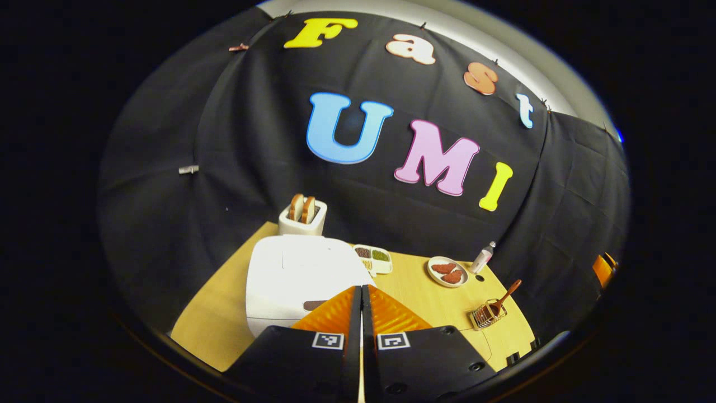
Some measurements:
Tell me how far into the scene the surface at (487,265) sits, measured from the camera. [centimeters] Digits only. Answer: 83.0
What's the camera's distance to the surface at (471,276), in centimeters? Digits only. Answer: 68.6
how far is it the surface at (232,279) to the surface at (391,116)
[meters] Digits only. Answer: 0.842
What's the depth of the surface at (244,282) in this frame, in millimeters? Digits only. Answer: 393
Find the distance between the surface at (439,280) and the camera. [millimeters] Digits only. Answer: 590
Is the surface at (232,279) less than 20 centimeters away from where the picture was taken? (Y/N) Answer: N
